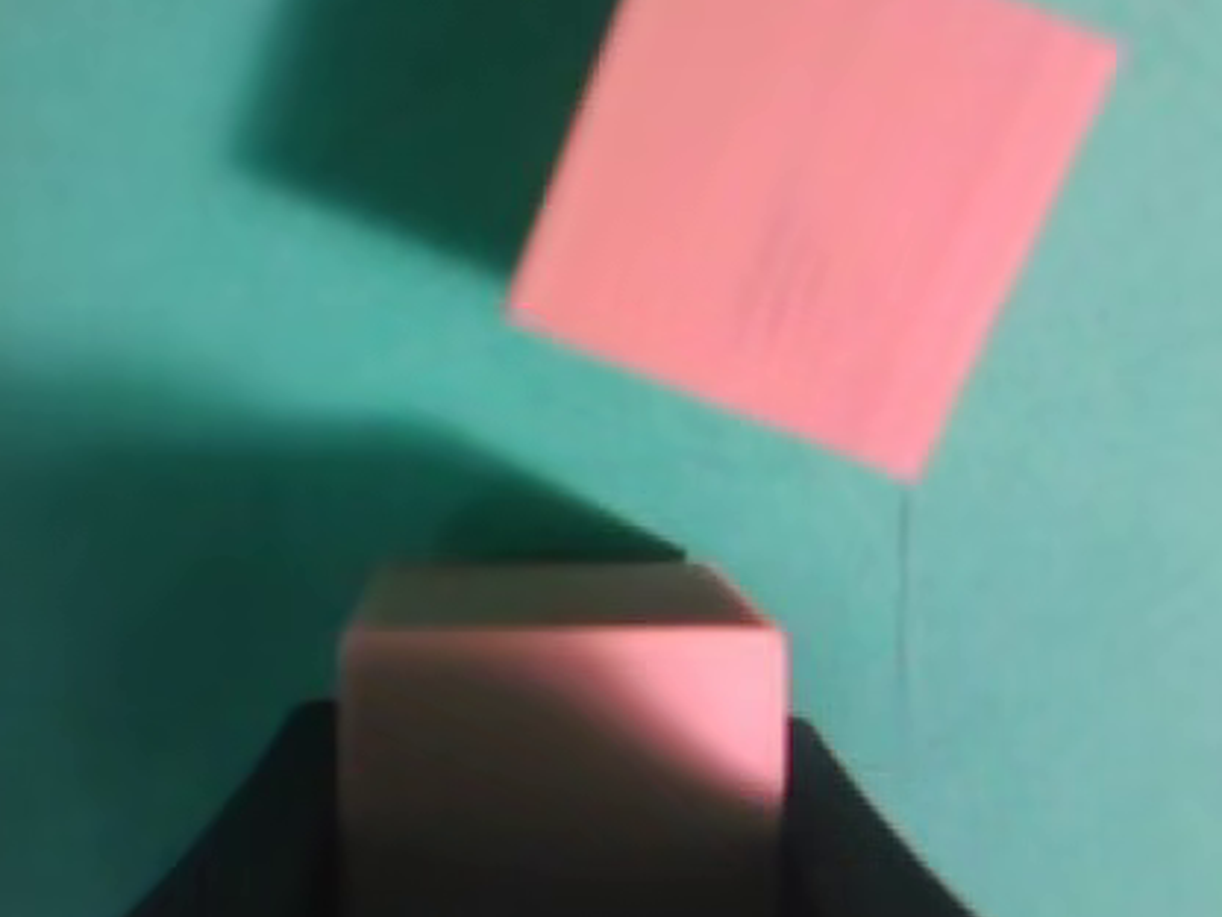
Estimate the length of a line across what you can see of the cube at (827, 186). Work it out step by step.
Actual size ≈ 3.1 cm
Opposite edges: (589, 86), (1020, 267)
Size in pixels = √((1020 - 589)² + (267 - 86)²) = 467 px
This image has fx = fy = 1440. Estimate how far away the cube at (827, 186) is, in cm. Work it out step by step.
Distance = focal length × actual size / size in pixels = 1440 × 3.1 / 467 = 9.6 cm
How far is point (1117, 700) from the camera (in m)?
0.133
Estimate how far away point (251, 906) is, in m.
0.085
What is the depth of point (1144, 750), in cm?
13.4
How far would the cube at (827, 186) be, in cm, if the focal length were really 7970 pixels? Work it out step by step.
Distance = focal length × actual size / size in pixels = 7970 × 3.1 / 467 = 52.9 cm
